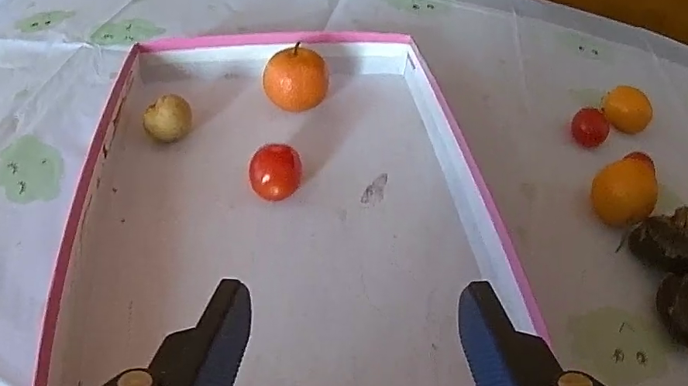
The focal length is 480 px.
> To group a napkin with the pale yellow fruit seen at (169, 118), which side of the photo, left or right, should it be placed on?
Left
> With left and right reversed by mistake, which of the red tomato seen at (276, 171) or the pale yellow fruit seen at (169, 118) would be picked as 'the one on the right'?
The pale yellow fruit
